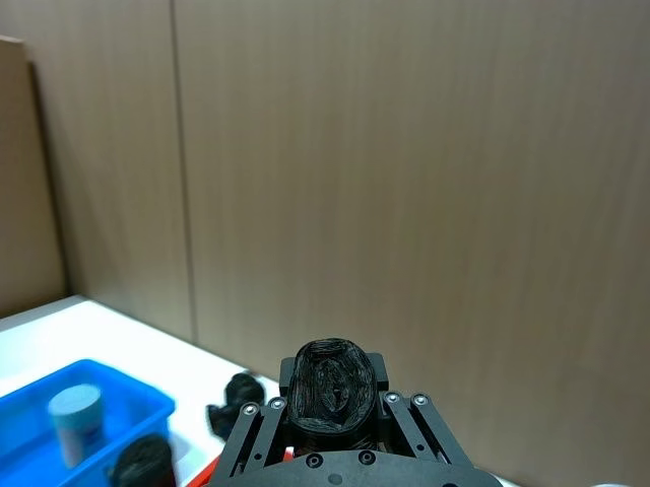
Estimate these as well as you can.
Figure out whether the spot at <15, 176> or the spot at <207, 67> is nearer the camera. the spot at <207, 67>
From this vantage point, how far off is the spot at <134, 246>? 73.3 cm
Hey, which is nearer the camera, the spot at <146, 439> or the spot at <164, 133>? the spot at <146, 439>
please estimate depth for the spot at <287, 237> 54.6 cm
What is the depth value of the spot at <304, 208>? 52.2 cm
